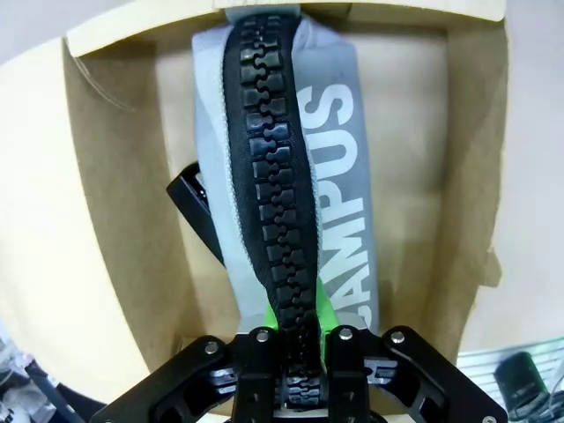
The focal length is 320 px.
**How far away does the box @ 405,123 sit from the point where this was shot? Round it.**
17 cm

**The pencil case @ 340,159: less than 30 cm from camera? Reply YES or NO.**
YES

